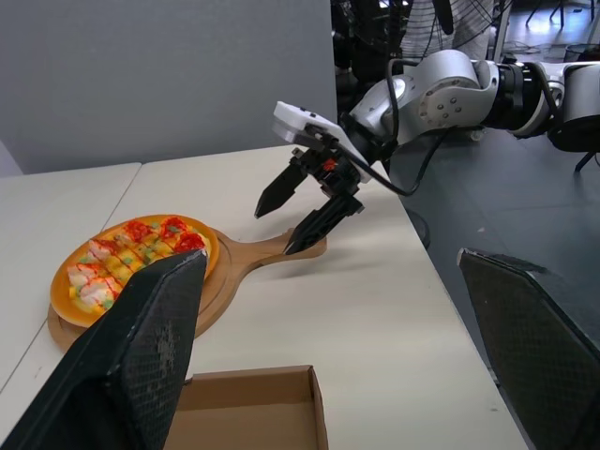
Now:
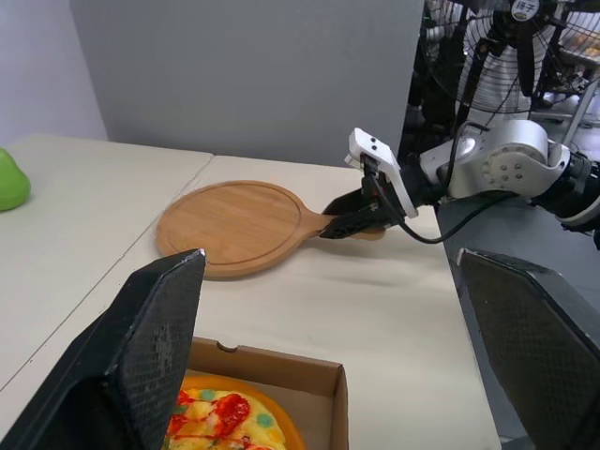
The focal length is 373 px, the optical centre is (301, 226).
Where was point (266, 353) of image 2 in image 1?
[226, 375]
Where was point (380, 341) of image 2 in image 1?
[354, 323]
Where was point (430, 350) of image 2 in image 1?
[408, 318]
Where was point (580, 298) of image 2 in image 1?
on the gripper
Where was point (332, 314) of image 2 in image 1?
[297, 306]
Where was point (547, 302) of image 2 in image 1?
on the gripper
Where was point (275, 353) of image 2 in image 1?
[236, 372]
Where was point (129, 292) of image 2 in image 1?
on the gripper
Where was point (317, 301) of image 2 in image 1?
[279, 296]
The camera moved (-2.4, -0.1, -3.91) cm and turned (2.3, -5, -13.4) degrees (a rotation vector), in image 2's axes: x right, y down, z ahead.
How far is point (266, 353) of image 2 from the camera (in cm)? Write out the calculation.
In image 1: (226, 375)
Lens distortion: small
With the camera's turn undone = (226, 375) rotated by (-2.3, 5, 13.4) degrees = (224, 372)
Shift in x = 224 - 266 = -42 px
Pixels from centre = 224 - 301 = -77 px
Depth = (focal length * move right - pixels from centre * move ahead) / shift = (373 * (-2.4) - (-77) * (-3.91)) / (-42) = (-895.2 - 301.07) / (-42) = -1196.27 / (-42) = 28.5 cm
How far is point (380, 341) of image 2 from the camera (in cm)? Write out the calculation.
In image 1: (354, 323)
Lens distortion: small
With the camera's turn undone = (354, 323) rotated by (-2.3, 5, 13.4) degrees = (362, 354)
Shift in x = 362 - 380 = -18 px
Pixels from centre = 362 - 301 = 61 px
Depth = (focal length * move right - pixels from centre * move ahead) / shift = (373 * (-2.4) - 61 * (-3.91)) / (-18) = (-895.2 - (-238.51)) / (-18) = -656.69 / (-18) = 36.5 cm
